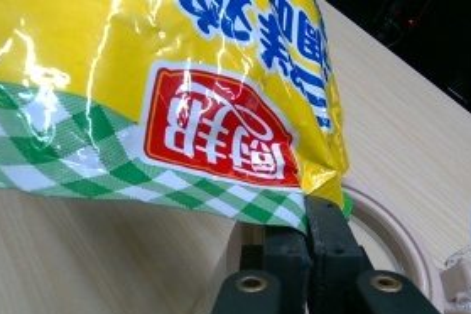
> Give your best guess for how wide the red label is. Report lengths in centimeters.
roughly 2.3 centimeters
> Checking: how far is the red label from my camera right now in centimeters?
roughly 8.5 centimeters
